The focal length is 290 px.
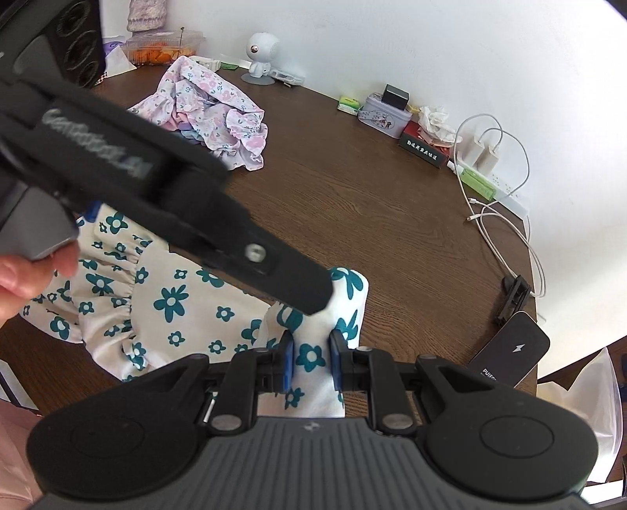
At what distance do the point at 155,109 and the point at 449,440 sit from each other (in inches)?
19.37

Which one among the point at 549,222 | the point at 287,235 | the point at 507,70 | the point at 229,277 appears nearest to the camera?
the point at 229,277

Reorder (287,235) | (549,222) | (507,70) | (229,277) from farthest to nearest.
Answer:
(549,222) → (507,70) → (287,235) → (229,277)

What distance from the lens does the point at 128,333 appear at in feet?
0.68

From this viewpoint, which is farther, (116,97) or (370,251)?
(116,97)

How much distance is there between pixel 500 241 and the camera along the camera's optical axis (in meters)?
0.47

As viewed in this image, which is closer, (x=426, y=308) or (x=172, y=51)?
(x=426, y=308)

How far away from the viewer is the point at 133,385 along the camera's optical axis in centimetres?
6.4

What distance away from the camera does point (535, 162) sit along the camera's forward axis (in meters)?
0.51

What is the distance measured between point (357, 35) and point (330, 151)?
1.135 ft

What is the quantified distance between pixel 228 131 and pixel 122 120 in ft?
1.35

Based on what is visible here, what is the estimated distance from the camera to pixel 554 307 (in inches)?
28.06

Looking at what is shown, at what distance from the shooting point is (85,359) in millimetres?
200

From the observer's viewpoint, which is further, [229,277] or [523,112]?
[523,112]

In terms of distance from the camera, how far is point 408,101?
0.58m

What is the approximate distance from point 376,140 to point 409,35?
0.27 metres

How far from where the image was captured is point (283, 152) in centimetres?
44.8

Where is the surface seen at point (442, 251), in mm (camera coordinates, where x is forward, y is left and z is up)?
(407, -193, 23)

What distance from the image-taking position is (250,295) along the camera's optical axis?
0.27 metres

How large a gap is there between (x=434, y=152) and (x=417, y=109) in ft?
0.40

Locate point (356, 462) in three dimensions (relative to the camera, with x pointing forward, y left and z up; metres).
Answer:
(0.044, -0.008, -0.035)

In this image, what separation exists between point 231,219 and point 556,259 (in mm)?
901

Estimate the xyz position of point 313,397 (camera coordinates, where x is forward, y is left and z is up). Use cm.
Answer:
(12.4, 0.0, -5.9)
